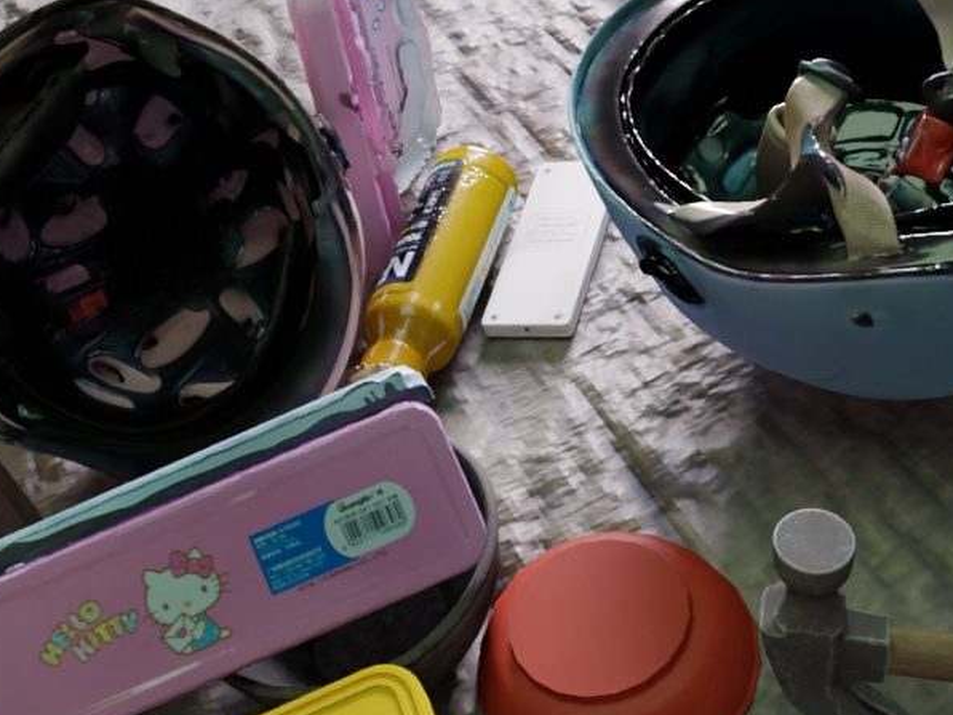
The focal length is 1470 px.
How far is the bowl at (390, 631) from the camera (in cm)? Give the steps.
Endpoints: (248, 698), (480, 466)
Real size ≈ 14.5 cm
Size in the image = sqrt((480 - 248)^2 + (698 - 466)^2) = 328 px
Distance from the camera = focal length * real size / size in the image = 1470 * 14.5 / 328 = 65.0 cm
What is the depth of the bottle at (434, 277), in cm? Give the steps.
Endpoints: (483, 148), (395, 367)
Real size ≈ 12.8 cm
Size in the image = sqrt((483 - 395)^2 + (367 - 148)^2) = 236 px
Distance from the camera = focal length * real size / size in the image = 1470 * 12.8 / 236 = 79.7 cm
